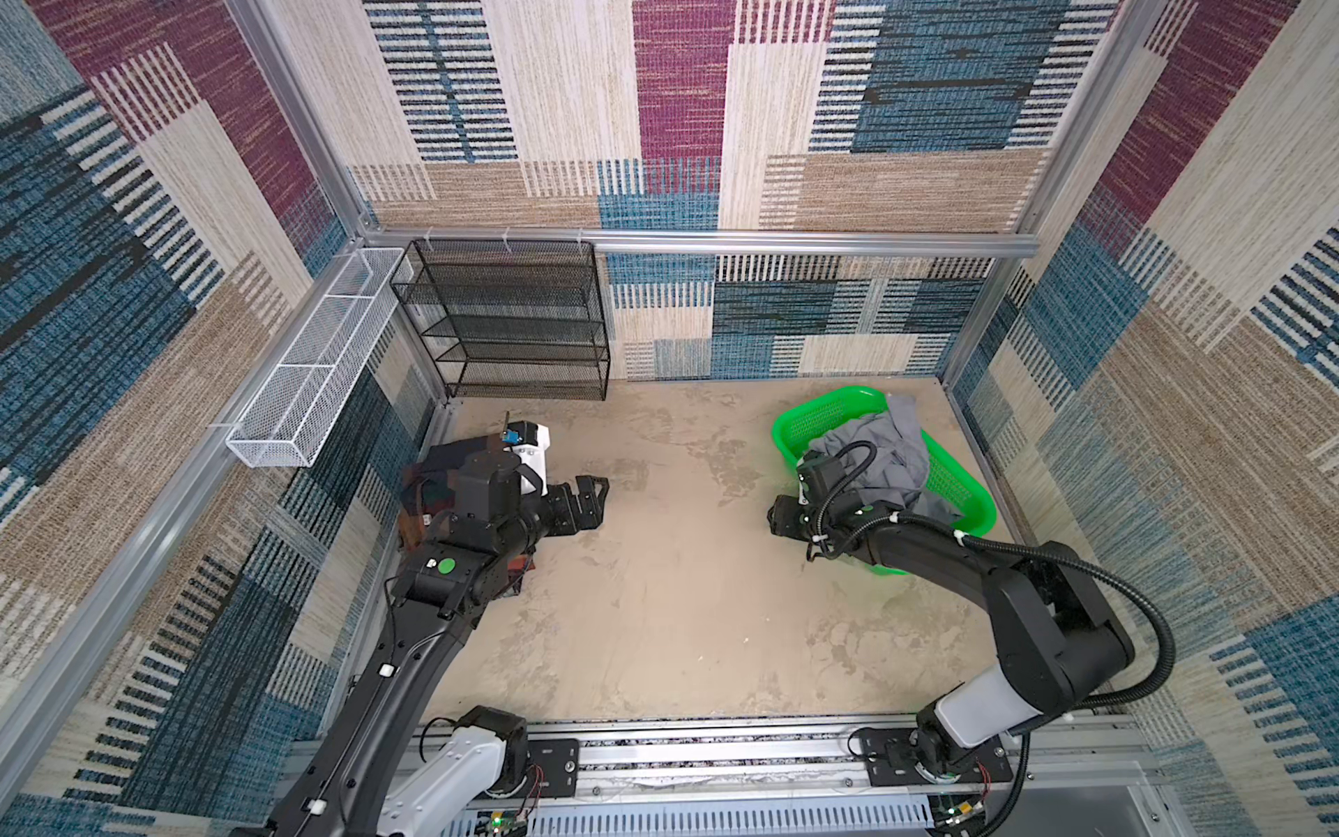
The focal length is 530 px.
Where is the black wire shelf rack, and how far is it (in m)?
(544, 335), 1.168 m
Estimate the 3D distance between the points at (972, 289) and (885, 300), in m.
0.175
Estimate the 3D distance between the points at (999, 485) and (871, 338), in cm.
41.0
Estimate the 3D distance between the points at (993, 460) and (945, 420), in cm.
12.6
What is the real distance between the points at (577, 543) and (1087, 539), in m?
0.864
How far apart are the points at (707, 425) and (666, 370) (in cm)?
18.5
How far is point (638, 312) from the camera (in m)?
1.135
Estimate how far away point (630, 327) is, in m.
1.161
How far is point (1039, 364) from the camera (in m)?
0.970
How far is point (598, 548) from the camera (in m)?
0.975
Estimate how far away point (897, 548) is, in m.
0.623
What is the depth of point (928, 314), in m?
1.148
